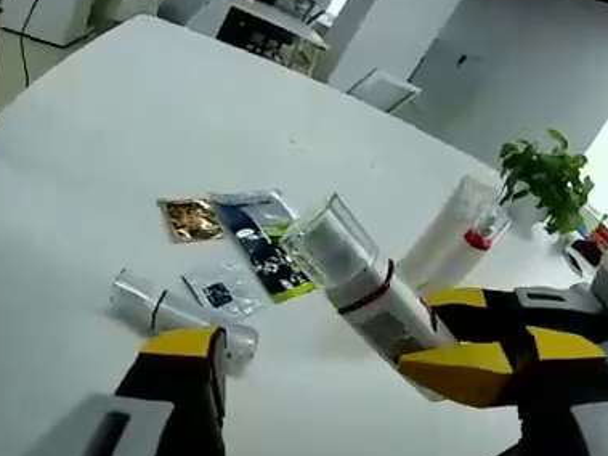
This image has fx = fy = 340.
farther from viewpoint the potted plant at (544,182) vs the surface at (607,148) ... The surface at (607,148).
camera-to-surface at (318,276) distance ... 142 mm.
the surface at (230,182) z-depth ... 456 mm.
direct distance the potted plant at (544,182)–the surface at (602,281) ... 917 mm.
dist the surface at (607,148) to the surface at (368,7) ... 2320 mm.
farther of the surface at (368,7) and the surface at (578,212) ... The surface at (368,7).
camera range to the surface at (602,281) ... 146 mm.
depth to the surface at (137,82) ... 530 mm.
